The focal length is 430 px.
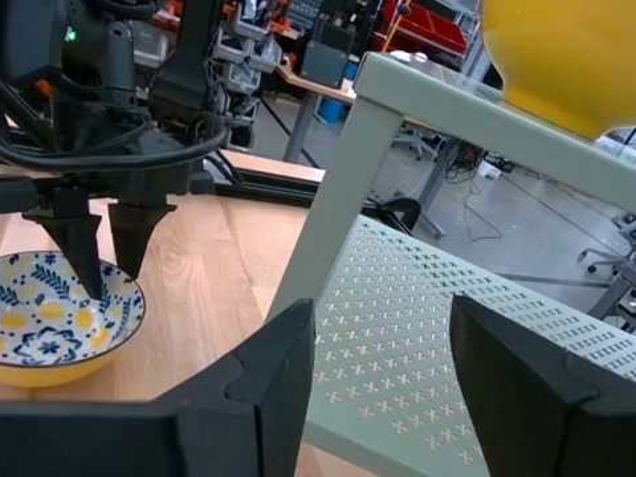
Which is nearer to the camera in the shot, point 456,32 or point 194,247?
point 194,247

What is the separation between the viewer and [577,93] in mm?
169

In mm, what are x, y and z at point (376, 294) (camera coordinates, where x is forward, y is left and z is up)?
(267, -37, -35)

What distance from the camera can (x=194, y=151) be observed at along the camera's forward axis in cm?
30.5

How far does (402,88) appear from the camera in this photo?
0.403 ft

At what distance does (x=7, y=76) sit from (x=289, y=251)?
376mm

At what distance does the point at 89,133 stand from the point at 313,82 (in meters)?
2.098

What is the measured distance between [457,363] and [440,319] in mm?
181

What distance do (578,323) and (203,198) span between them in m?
0.489

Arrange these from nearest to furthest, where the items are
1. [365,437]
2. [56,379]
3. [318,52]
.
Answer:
1. [365,437]
2. [56,379]
3. [318,52]

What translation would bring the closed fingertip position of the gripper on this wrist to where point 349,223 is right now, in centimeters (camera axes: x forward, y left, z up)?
(3.3, 0.5, 2.4)

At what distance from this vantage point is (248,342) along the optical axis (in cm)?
7.8

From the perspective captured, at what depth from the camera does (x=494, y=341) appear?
78mm

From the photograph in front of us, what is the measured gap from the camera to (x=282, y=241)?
23.38 inches

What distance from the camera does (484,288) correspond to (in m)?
0.330

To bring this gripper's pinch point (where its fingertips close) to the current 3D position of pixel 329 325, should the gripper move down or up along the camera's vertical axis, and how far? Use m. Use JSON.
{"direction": "down", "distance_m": 0.027}

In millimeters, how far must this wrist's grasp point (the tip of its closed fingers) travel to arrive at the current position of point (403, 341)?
139

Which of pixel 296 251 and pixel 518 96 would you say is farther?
pixel 518 96

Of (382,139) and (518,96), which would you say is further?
(518,96)

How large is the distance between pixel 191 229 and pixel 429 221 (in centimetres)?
255.9

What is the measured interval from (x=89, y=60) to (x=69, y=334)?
0.641ft

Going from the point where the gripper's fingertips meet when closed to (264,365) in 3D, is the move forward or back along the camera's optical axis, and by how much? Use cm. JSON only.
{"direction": "back", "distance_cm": 4.0}

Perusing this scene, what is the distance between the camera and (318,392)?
0.184 meters

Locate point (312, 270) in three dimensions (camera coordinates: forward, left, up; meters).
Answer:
(0.152, 0.002, -0.012)

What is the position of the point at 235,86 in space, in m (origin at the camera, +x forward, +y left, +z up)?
(2.072, 0.396, 0.730)

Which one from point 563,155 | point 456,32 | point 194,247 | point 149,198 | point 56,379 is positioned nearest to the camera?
point 563,155

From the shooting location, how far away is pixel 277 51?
6.857ft
